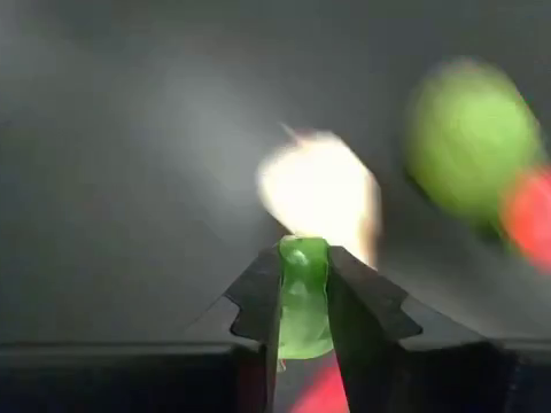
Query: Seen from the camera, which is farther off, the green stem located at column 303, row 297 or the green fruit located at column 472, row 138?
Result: the green fruit
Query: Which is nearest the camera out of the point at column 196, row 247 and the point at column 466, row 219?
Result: the point at column 466, row 219
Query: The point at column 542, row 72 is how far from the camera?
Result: 16.0 centimeters
